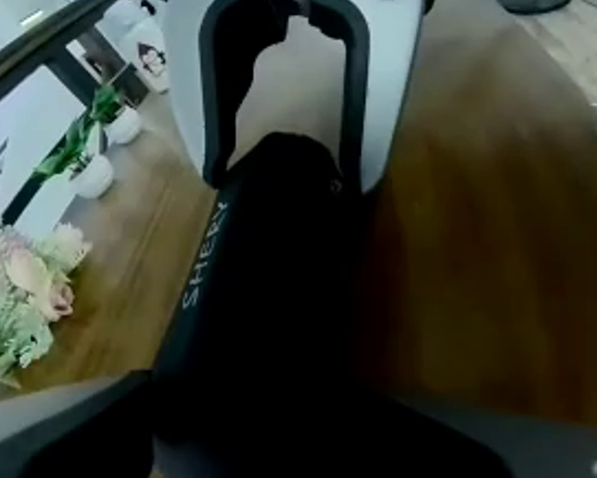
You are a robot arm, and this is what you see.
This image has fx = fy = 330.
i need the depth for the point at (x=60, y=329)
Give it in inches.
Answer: 9.5 in
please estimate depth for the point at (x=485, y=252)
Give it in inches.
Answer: 5.1 in
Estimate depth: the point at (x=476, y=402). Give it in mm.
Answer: 111 mm
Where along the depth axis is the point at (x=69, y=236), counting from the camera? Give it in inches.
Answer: 11.7 in
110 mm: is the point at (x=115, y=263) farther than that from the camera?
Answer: yes
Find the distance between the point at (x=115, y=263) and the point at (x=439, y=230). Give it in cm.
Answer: 25.1 cm
